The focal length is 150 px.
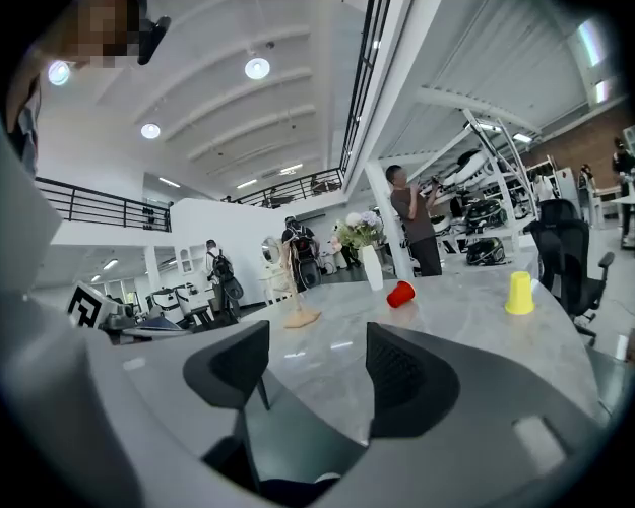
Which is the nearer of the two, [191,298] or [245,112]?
[191,298]

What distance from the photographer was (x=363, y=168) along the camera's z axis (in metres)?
2.900

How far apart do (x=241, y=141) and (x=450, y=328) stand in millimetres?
7490

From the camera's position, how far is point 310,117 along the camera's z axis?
474.6 cm

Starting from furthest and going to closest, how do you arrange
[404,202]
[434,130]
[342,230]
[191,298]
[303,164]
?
[303,164] > [191,298] > [434,130] > [404,202] > [342,230]

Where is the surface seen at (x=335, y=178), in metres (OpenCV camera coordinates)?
(0.697, -2.873, 5.427)

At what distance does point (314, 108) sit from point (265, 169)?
13.498 feet

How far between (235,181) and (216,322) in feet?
27.215

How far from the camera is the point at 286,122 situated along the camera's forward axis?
4740 mm

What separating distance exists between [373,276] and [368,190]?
5.277 metres

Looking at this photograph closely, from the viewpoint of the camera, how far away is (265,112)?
4.006m

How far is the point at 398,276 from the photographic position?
9.157ft

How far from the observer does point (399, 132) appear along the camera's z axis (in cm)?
212.6

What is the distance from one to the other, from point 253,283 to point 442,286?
403.8cm

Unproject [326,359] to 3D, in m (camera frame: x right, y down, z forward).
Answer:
(0.022, 0.249, 0.324)

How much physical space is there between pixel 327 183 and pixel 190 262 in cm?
502.6

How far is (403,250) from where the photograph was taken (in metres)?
2.560

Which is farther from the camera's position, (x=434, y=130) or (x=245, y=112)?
(x=245, y=112)

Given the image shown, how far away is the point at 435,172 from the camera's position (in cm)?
161.4

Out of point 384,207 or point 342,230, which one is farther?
point 384,207

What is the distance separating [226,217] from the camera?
146.78 inches

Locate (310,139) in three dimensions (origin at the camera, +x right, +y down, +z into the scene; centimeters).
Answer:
(-32.6, -526.9, 606.4)

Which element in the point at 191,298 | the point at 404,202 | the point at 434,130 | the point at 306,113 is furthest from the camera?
the point at 306,113
